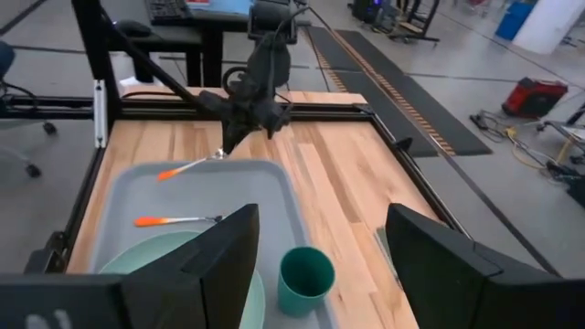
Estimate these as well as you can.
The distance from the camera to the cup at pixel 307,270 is 46 cm.
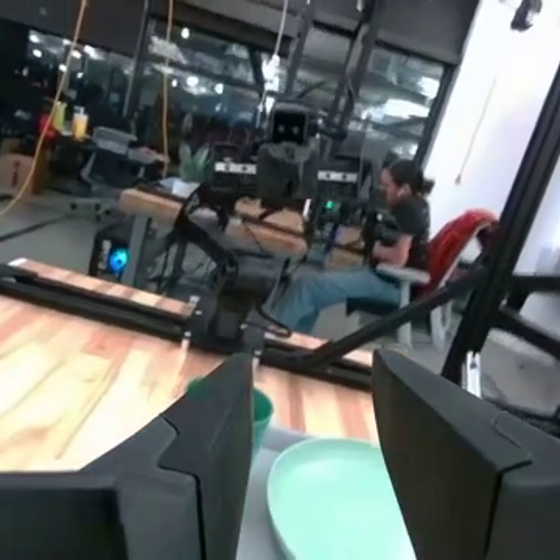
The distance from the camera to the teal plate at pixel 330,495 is 51 cm.
